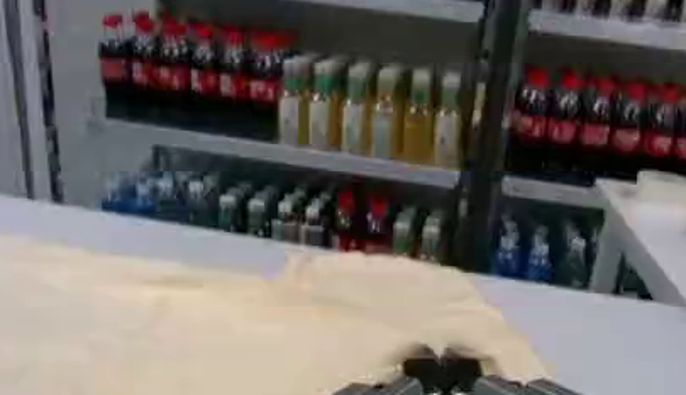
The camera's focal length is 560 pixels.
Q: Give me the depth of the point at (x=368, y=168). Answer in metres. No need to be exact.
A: 1.3
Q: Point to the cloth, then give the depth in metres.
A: (x=99, y=368), 0.4 m
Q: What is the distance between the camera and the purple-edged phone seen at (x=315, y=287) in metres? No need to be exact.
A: No purple-edged phone in view
